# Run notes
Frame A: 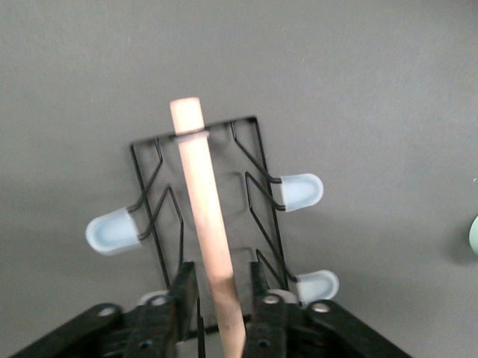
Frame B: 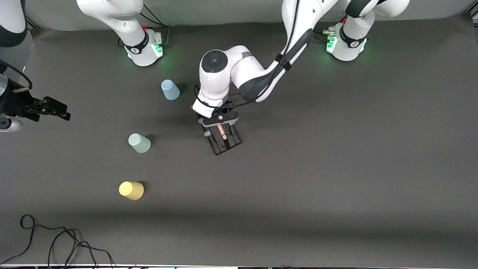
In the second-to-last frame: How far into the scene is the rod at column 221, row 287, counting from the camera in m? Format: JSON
{"answer_m": 0.152}

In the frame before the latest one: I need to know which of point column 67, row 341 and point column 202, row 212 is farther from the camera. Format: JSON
{"answer": "point column 202, row 212"}

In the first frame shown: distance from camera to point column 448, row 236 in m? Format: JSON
{"answer_m": 0.361}

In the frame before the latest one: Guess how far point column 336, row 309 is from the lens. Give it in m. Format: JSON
{"answer_m": 0.111}

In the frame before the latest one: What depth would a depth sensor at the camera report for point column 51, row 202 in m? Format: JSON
{"answer_m": 0.294}

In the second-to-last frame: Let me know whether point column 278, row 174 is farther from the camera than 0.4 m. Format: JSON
{"answer": false}

